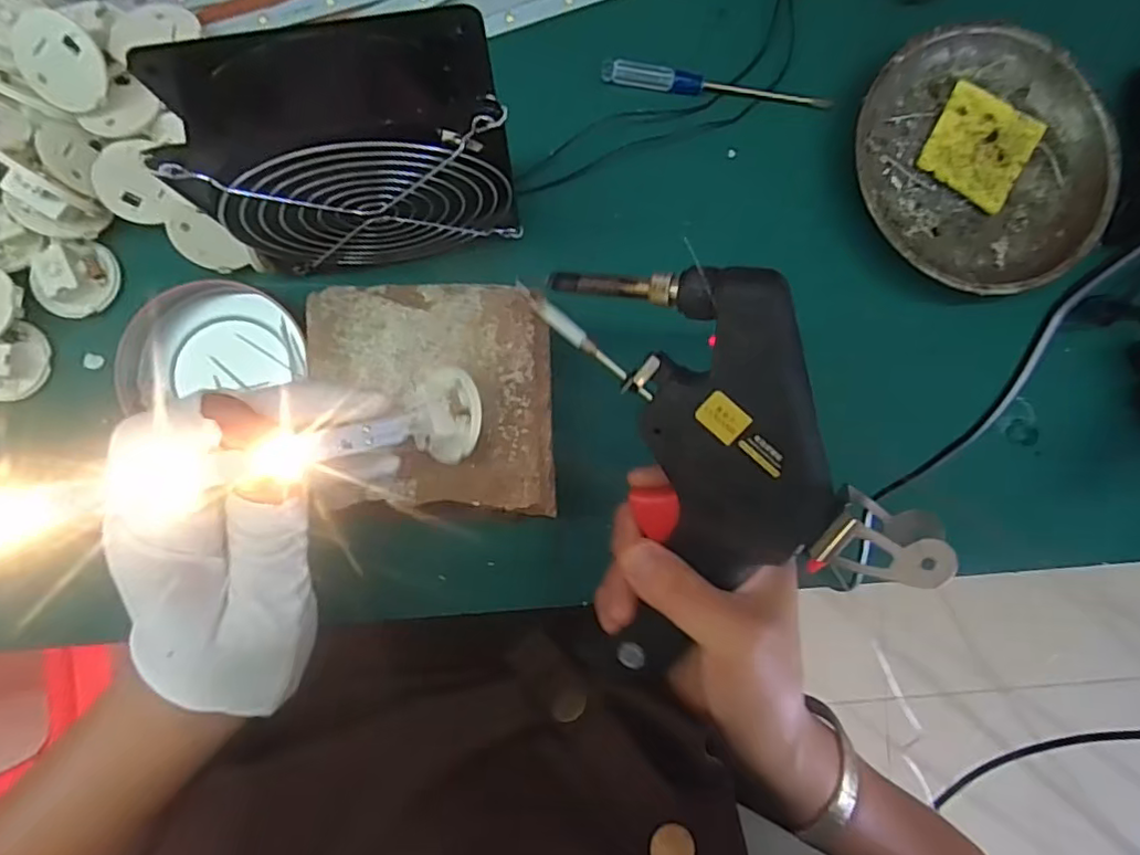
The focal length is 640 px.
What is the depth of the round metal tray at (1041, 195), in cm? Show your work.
Opposite edges: (987, 23), (987, 295)
Physical size across the view: about 15.0 cm
Size in the image = 295 - 23 = 272 px
Depth = focal length * physical size / size in the image = 640 * 15.0 / 272 = 35.3 cm
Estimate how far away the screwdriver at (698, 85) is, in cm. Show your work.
Opposite edges: (602, 69), (831, 105)
Physical size across the view: about 12.6 cm
Size in the image = sqrt((831 - 602)^2 + (105 - 69)^2) = 232 px
Depth = focal length * physical size / size in the image = 640 * 12.6 / 232 = 34.8 cm
